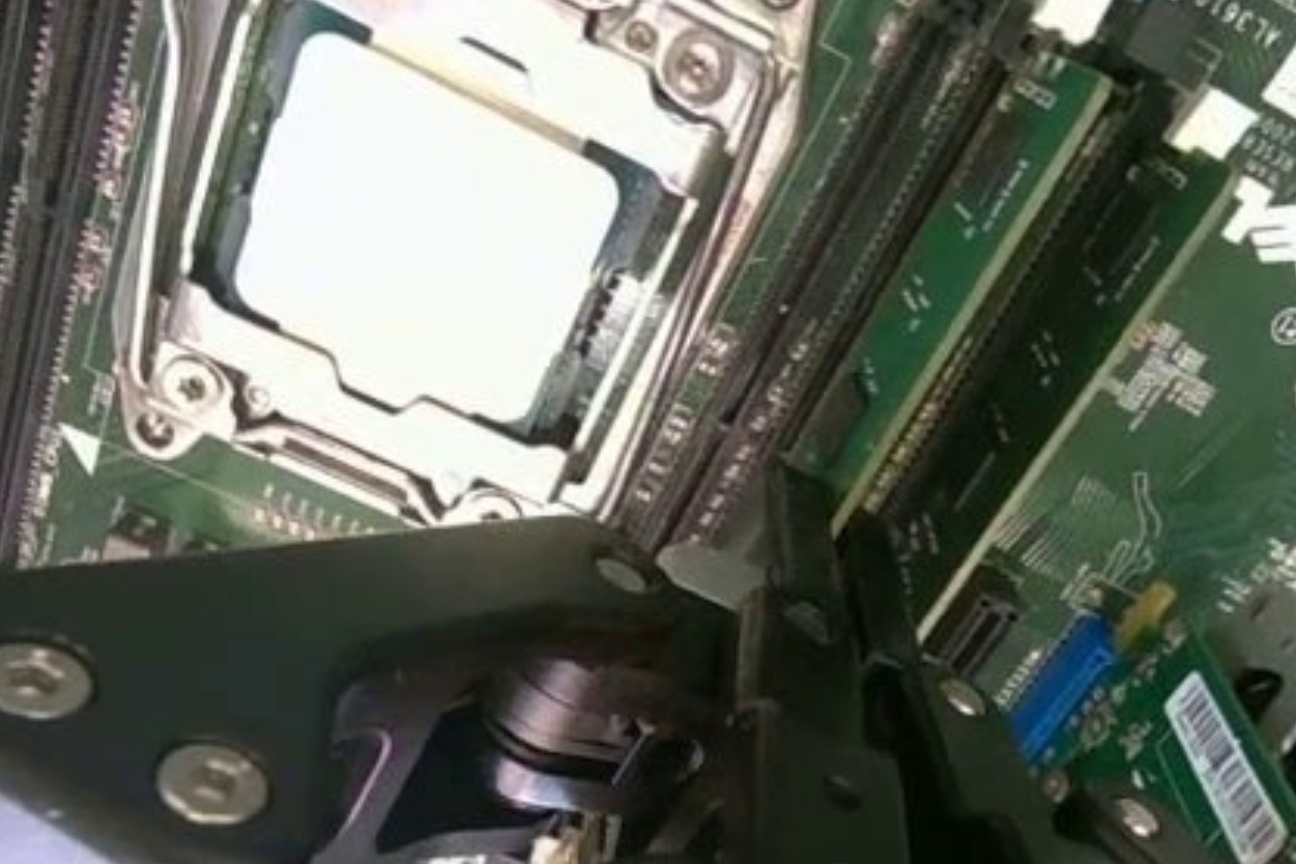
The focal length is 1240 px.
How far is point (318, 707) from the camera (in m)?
0.083
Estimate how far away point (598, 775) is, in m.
0.115
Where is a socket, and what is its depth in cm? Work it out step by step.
Pixel: (430, 216)
Endpoints: (165, 140), (736, 262)
Size in pixels = sqrt((736 - 165)**2 + (262 - 140)**2) = 584 px
True size ~ 7.6 cm
Depth = focal length * true size / size in pixels = 1240 * 7.6 / 584 = 16.1 cm
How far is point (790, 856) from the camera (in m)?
0.086
